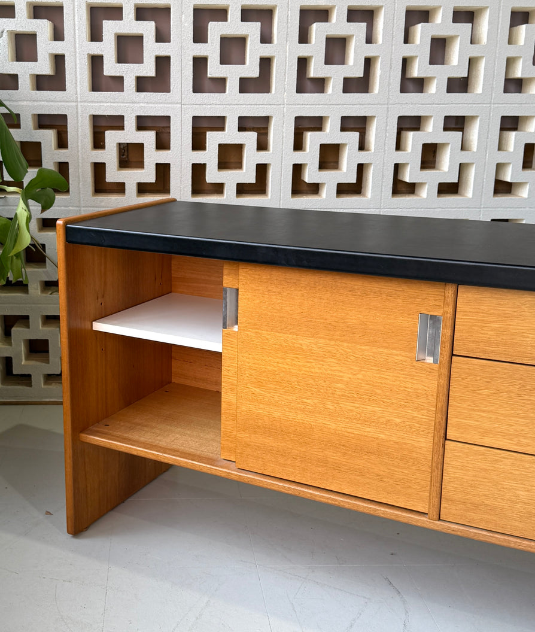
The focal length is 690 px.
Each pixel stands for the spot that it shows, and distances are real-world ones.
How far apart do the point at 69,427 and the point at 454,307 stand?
117cm

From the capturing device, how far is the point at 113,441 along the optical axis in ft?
6.71

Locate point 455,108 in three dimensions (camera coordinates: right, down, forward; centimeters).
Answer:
(80, -89, 296)

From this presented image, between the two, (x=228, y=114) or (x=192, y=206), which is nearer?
(x=192, y=206)

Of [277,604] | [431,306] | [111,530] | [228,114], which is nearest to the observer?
[431,306]

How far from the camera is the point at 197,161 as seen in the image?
2961 millimetres

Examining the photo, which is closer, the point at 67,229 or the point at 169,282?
the point at 67,229

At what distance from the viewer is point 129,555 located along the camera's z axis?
6.78 ft

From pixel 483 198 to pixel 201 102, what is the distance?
51.3 inches

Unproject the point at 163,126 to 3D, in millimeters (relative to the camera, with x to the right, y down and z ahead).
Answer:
(-462, -838, 3055)

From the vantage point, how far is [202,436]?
81.2 inches

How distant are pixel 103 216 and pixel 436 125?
1.60 metres

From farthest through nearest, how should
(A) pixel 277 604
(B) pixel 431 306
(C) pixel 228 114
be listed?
(C) pixel 228 114 → (A) pixel 277 604 → (B) pixel 431 306

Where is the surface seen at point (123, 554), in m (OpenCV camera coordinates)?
(-0.43, 0.72, 2.07)

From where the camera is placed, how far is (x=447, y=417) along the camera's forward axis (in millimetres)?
1589

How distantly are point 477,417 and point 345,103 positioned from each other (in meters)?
1.78

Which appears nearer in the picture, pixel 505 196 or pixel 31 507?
pixel 31 507

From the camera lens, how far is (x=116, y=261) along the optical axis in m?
2.14

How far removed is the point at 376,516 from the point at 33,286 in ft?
5.76

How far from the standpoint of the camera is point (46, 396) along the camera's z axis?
3184 millimetres

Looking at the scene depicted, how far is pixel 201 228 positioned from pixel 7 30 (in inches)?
61.7

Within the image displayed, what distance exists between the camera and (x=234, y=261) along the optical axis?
5.63 ft

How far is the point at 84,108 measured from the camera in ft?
9.43
